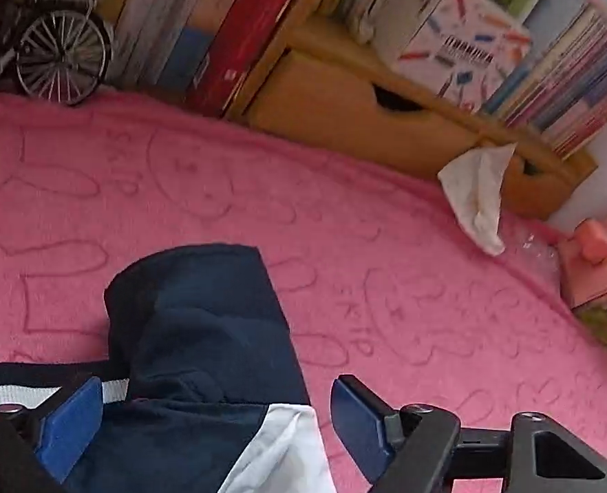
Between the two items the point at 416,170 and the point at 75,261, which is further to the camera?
the point at 416,170

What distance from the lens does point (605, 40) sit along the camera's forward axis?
47.1 centimetres

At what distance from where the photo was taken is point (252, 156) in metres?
0.361

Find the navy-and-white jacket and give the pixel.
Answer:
(196, 402)

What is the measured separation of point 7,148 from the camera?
9.37 inches

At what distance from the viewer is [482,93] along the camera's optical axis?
0.434 m

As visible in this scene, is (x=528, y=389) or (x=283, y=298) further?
(x=528, y=389)

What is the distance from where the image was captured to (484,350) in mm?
390

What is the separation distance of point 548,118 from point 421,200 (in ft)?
0.814

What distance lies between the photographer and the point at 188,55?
1.118 feet

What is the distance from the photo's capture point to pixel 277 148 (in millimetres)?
378

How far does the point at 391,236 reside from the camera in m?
0.405

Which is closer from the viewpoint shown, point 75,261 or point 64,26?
point 75,261

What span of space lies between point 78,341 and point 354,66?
0.903 ft

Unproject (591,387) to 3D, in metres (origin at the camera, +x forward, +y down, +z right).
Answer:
(0.488, 0.149, 0.324)

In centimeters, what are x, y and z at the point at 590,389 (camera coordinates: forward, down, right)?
(48.3, 14.9, 32.0)

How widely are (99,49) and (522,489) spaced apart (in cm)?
31.8

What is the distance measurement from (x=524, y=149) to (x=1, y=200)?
0.513m
